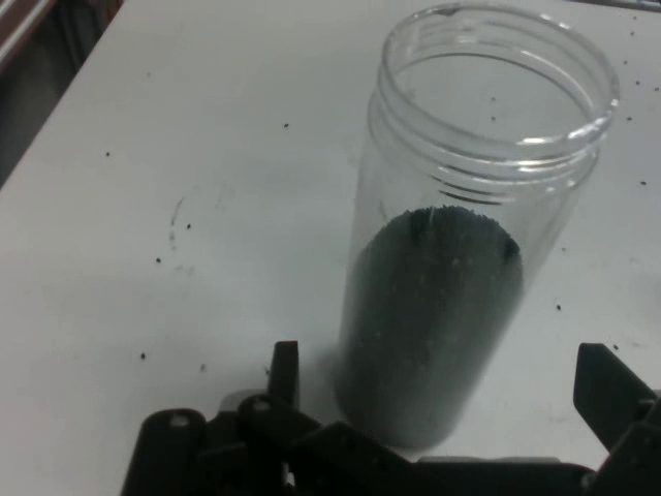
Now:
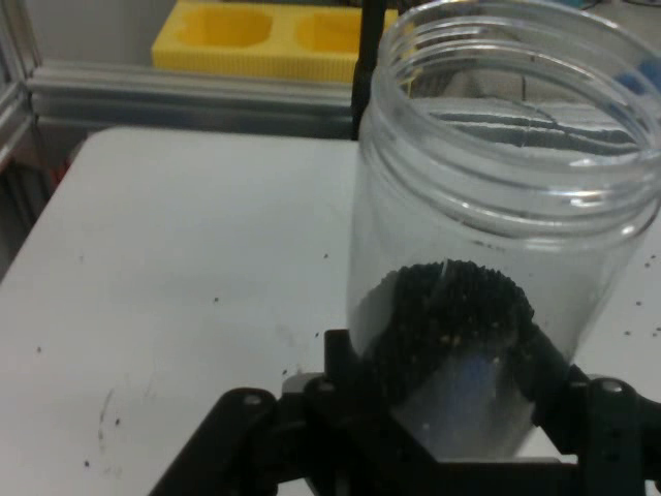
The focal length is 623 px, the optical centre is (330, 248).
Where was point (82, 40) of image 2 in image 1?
out of view
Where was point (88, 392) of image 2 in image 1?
[158, 197]
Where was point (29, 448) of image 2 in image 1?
[101, 242]
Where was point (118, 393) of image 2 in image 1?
[188, 201]
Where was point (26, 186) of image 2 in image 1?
[76, 23]
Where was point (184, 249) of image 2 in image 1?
[252, 74]
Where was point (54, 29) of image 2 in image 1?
out of view
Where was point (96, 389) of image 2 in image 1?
[166, 195]
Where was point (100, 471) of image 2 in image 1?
[172, 269]
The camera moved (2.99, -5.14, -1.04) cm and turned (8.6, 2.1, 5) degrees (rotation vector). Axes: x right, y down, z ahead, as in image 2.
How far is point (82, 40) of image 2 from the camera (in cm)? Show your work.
Same point in image 1: out of view, so can't triangulate
Estimated depth ≈ 99.3 cm
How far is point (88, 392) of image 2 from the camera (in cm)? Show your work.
Same point in image 1: (158, 197)
Lens distortion: small
Without the rotation = (158, 197) rotated by (-8.6, -2.1, -5) degrees = (133, 307)
Shift in y = 307 - 392 = -85 px
Pixels from centre = 307 - 248 = 59 px
Depth = (focal length * move down - pixels from centre * move ahead) / shift = (623 * (-5.14) - 59 * (-1.04)) / (-85) = (-3202.22 - (-61.36)) / (-85) = -3140.86 / (-85) = 37.0 cm
